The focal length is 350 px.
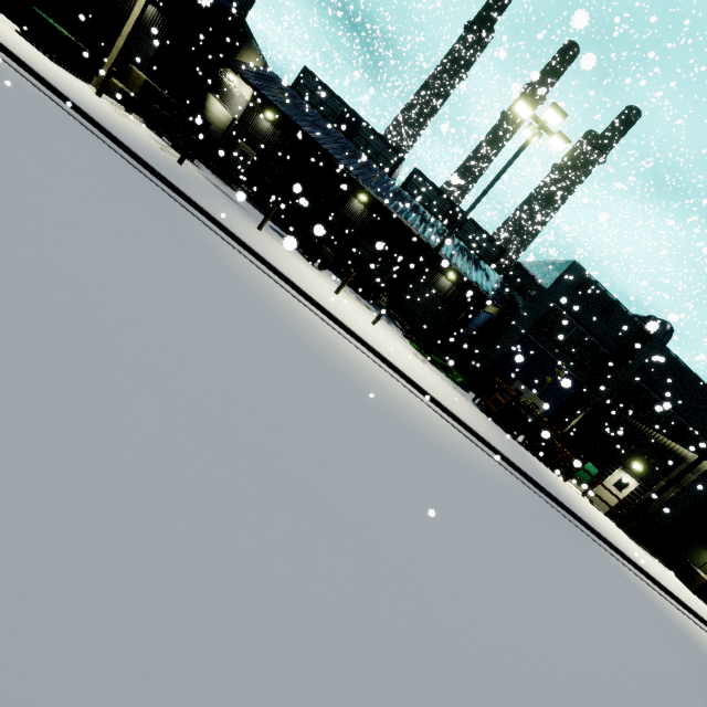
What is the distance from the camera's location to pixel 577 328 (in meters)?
22.9

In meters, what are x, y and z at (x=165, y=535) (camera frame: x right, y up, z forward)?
(-1.14, -1.10, 2.13)

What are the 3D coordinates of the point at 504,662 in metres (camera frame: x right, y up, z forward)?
(1.44, -2.95, 3.38)

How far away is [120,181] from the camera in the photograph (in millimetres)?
7504

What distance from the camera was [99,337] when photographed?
3156mm

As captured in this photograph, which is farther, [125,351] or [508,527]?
[508,527]

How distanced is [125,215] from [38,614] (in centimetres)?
626

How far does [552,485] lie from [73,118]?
18973 millimetres

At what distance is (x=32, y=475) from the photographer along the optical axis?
1907 mm

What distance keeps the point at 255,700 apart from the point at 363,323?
40.2 feet

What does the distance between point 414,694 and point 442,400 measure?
9.58 metres

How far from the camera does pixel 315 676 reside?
2.08 m

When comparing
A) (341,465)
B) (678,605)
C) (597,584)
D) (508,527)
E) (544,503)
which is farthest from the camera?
(678,605)

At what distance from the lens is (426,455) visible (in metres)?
6.82

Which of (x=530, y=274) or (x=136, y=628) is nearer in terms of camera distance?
(x=136, y=628)

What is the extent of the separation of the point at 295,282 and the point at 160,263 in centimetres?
516

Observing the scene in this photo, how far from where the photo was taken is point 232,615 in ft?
6.65

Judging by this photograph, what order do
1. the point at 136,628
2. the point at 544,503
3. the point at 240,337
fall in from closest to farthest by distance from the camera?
the point at 136,628
the point at 240,337
the point at 544,503

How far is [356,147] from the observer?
27.2m

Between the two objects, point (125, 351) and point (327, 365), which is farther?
point (327, 365)

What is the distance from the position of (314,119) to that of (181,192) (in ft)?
63.0

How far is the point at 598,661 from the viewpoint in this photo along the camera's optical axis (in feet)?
15.7

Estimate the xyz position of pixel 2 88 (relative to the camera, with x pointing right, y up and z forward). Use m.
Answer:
(-7.02, 5.30, 7.08)
